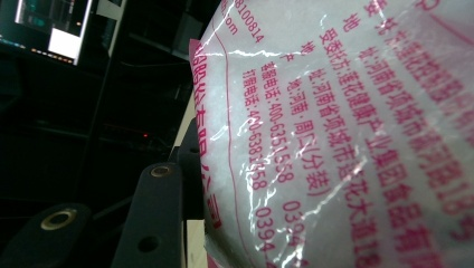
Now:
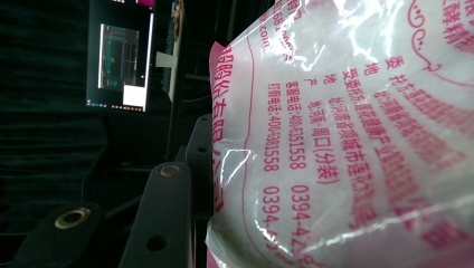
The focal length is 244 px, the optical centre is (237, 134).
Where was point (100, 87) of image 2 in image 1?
[18, 22]
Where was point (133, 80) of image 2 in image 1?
[66, 26]
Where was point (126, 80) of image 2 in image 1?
[57, 23]
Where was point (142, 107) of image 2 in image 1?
[73, 60]
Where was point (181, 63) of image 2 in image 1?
[126, 18]
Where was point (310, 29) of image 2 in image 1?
out of view
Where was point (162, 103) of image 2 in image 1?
[99, 60]
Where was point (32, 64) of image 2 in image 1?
out of view
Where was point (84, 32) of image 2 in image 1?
out of view
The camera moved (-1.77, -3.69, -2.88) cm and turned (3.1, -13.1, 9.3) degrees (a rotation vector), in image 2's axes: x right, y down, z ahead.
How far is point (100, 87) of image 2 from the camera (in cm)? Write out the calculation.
Match in image 1: (18, 22)
Lens distortion: small
Without the rotation = (18, 22) rotated by (-3.1, 13.1, -9.3) degrees = (94, 80)
Parallax in y = 80 - 87 = -7 px, too small to triangulate
Estimated depth ~ 146.6 cm
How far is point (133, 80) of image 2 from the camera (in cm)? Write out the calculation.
Match in image 1: (66, 26)
Lens distortion: small
Without the rotation = (66, 26) rotated by (-3.1, 13.1, -9.3) degrees = (129, 74)
Parallax in y = 74 - 80 = -6 px, too small to triangulate
Estimated depth ~ 149.0 cm
